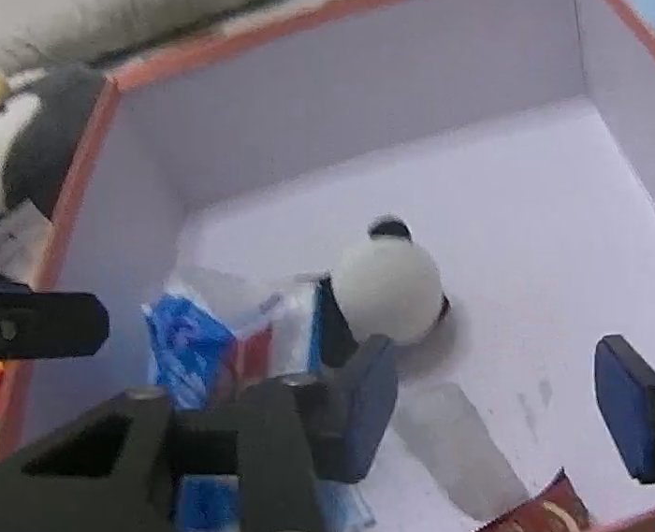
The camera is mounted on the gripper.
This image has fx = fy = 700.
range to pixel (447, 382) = 33.5 cm
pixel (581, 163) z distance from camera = 39.9 cm
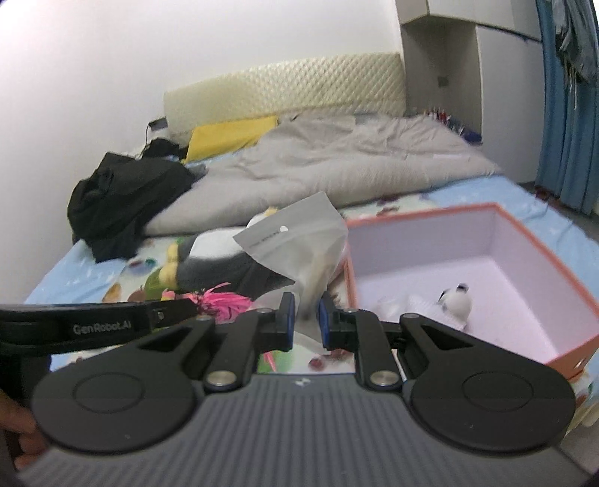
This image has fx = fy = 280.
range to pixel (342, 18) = 158.7 cm
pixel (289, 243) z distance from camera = 15.5 cm
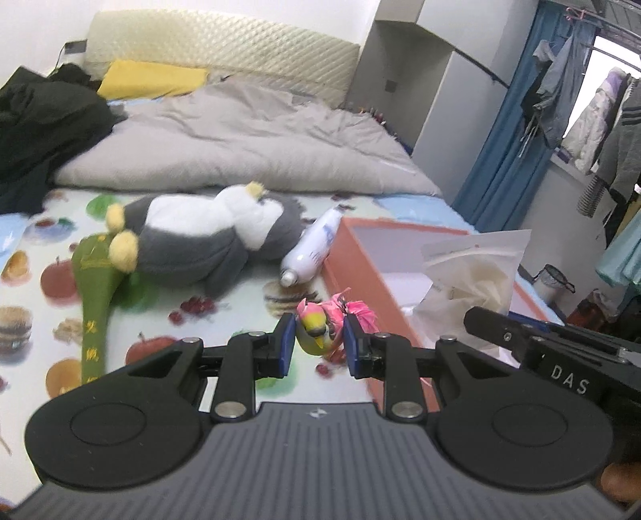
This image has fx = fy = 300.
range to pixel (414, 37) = 165.7 cm
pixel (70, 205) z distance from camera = 45.2 cm
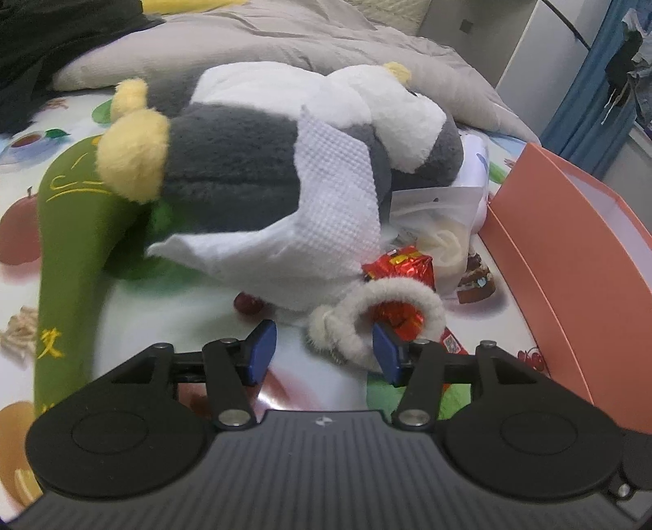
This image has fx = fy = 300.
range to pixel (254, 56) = 34.8 cm
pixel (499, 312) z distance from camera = 23.9 cm
